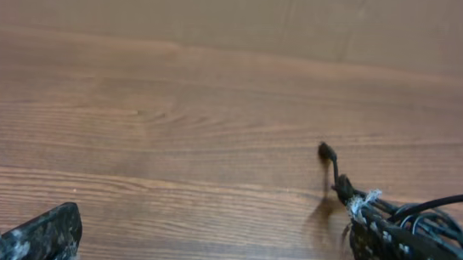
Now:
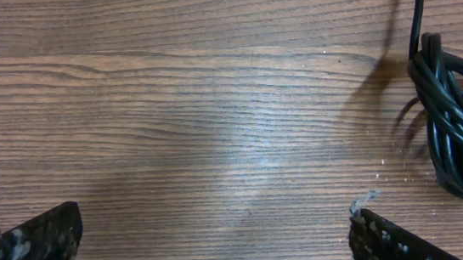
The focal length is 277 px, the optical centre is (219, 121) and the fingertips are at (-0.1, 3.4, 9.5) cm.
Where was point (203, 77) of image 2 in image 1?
[211, 197]
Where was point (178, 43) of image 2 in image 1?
[197, 178]
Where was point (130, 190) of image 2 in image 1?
out of view
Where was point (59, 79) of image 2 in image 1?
[119, 189]
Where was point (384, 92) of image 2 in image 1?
[329, 217]
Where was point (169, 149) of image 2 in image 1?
[184, 238]
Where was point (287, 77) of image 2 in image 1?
[265, 202]
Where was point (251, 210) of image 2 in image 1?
out of view
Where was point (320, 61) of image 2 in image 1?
[285, 196]
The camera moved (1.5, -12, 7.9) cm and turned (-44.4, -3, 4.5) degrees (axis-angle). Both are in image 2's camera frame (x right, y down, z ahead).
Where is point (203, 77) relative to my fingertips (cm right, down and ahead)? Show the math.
Same point in image 1: (211, 197)
Lens distortion: small
Without the rotation = (211, 197) rotated by (44.4, 3, -4.5) degrees = (223, -33)
Disparity in y = -33 - 77 = -110 px
Pixels from centre = -33 - 121 = -154 px
Depth = (focal length * move down - pixels from centre * move ahead) / disparity = (277 * (-12) - (-154) * 7.9) / (-110) = (-3324 - (-1216.6)) / (-110) = -2107.4 / (-110) = 19.2 cm
Right of the camera = (x - centre x) * depth / focal length = (203 - 219) * 19.2 / 277 = -1.1 cm
Down from the camera = (y - centre y) * depth / focal length = (77 - 121) * 19.2 / 277 = -3.0 cm
From the fingertips = (right, down, depth) - fingertips = (-1.1, -3.0, 19.2) - (-0.1, 3.4, 9.5) = (-1.0, -6.4, 9.7) cm
Between the fingers? no
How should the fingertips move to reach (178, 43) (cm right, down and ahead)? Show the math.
Same point in image 1: (197, 178)
Lens distortion: small
Without the rotation = (197, 178) rotated by (44.4, 3, -4.5) degrees = (205, -56)
Disparity in y = -56 - 43 = -99 px
Pixels from centre = -56 - 121 = -177 px
Depth = (focal length * move down - pixels from centre * move ahead) / disparity = (277 * (-12) - (-177) * 7.9) / (-99) = (-3324 - (-1398.3)) / (-99) = -1925.7 / (-99) = 19.5 cm
Right of the camera = (x - centre x) * depth / focal length = (178 - 219) * 19.5 / 277 = -2.9 cm
Down from the camera = (y - centre y) * depth / focal length = (43 - 121) * 19.5 / 277 = -5.5 cm
From the fingertips = (right, down, depth) - fingertips = (-2.9, -5.5, 19.5) - (-0.1, 3.4, 9.5) = (-2.8, -8.9, 10.0) cm
Between the fingers? no
